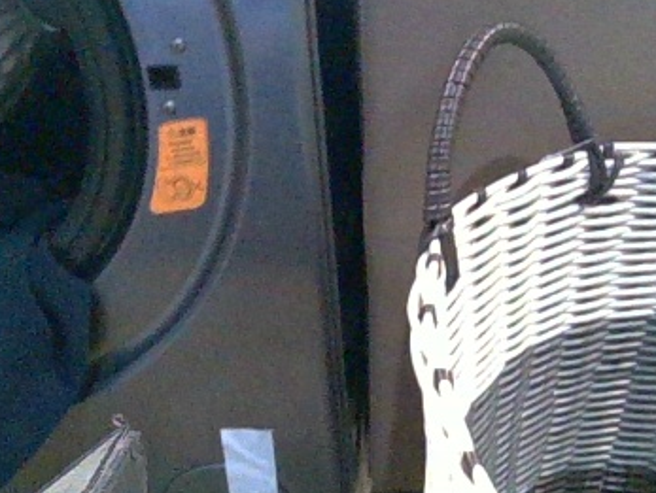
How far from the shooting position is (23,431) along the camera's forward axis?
1.605ft

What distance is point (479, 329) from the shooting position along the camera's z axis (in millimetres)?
325

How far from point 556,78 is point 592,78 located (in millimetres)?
35

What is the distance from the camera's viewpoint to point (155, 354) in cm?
48.1

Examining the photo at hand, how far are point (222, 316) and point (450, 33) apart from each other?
0.21m

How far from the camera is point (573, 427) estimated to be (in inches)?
16.64

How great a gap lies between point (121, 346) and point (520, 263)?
10.61 inches

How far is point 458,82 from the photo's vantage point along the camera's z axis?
35.6 centimetres

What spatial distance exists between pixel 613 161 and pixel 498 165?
0.264 feet

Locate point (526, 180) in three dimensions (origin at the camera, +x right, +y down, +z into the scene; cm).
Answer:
(8.8, -2.9, 32.9)

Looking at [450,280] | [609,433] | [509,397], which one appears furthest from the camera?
[609,433]

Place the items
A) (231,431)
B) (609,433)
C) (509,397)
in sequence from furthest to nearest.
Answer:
1. (231,431)
2. (609,433)
3. (509,397)

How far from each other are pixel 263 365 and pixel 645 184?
252mm

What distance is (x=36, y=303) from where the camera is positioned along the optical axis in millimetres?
478

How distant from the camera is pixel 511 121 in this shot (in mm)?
408

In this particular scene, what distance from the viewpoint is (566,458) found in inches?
17.07

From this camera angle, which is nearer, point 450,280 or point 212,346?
point 450,280

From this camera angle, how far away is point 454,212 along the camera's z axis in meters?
0.30

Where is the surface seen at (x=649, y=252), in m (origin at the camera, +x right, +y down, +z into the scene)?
(0.166, 0.003, 0.378)

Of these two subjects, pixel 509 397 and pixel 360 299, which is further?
pixel 360 299

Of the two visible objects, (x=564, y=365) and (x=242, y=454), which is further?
(x=242, y=454)

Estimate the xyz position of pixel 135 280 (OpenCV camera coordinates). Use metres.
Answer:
(-0.115, 0.021, 0.458)
